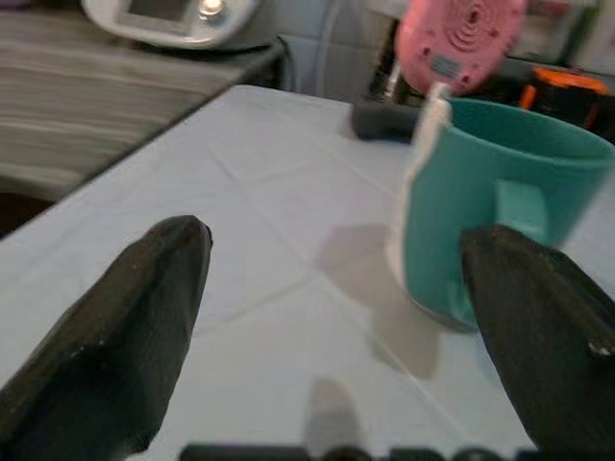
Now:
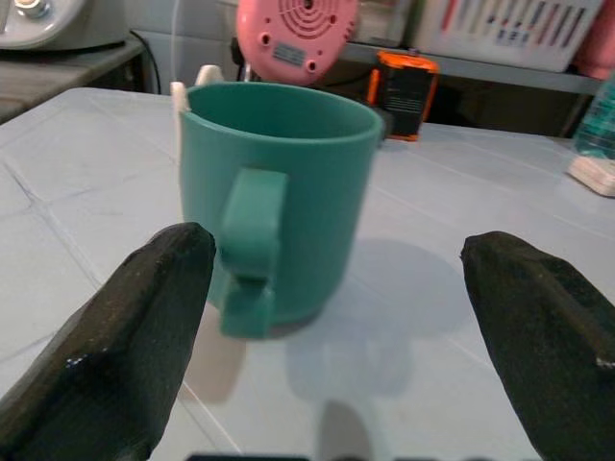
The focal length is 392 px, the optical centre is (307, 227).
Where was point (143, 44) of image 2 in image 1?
[285, 47]
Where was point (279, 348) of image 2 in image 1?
[467, 340]
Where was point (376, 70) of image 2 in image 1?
[531, 87]
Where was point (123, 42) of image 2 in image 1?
[269, 45]
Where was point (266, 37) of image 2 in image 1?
[427, 50]
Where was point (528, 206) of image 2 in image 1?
out of view
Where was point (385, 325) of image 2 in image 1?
hidden
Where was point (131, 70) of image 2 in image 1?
[272, 70]
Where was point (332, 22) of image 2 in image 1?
[493, 37]
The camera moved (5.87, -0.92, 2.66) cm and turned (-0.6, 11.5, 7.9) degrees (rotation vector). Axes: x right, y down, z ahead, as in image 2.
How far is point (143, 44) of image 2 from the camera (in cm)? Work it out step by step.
In image 1: (285, 47)
Lens distortion: small
With the camera's turn undone = (285, 47) rotated by (0.6, -11.5, -7.9) degrees = (178, 45)
Shift in x = 178 - 143 = 35 px
Pixels from centre = 178 - 307 = -129 px
Depth = (focal length · move right - pixels from centre · move ahead) / shift = (392 · 5.87 - (-129) · 2.66) / 35 = (2301.04 - (-343.14)) / 35 = 2644.18 / 35 = 75.5 cm
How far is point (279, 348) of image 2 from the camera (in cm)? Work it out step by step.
In image 1: (467, 340)
Lens distortion: small
With the camera's turn undone = (467, 340) rotated by (0.6, -11.5, -7.9) degrees = (394, 312)
Shift in x = 394 - 279 = 115 px
Pixels from centre = 394 - 307 = 87 px
Depth = (focal length · move right - pixels from centre · move ahead) / shift = (392 · 5.87 - 87 · 2.66) / 115 = (2301.04 - 231.42) / 115 = 2069.62 / 115 = 18.0 cm
